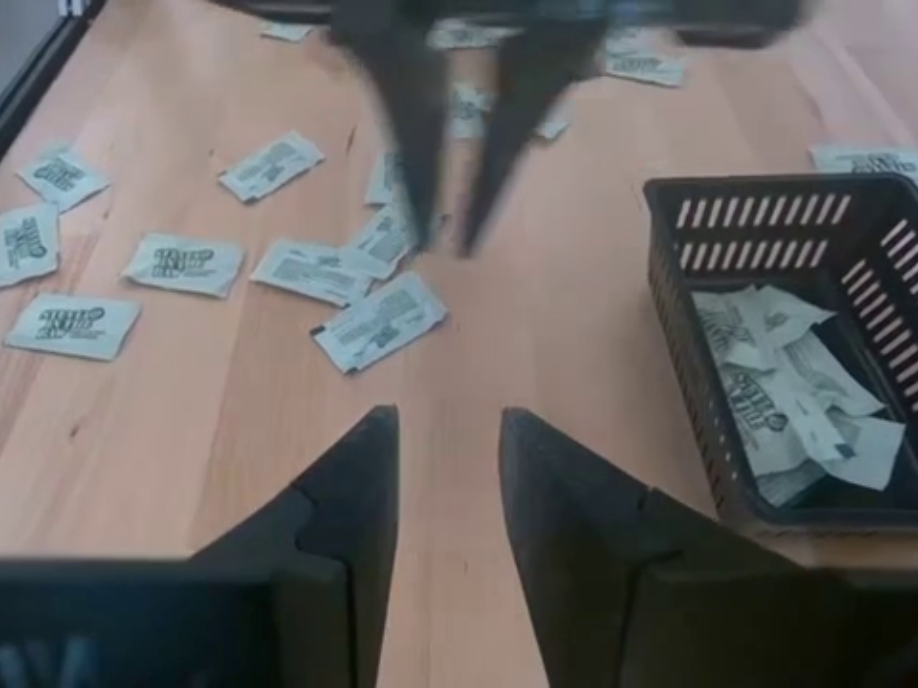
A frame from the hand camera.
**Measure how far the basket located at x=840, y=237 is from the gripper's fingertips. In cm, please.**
28

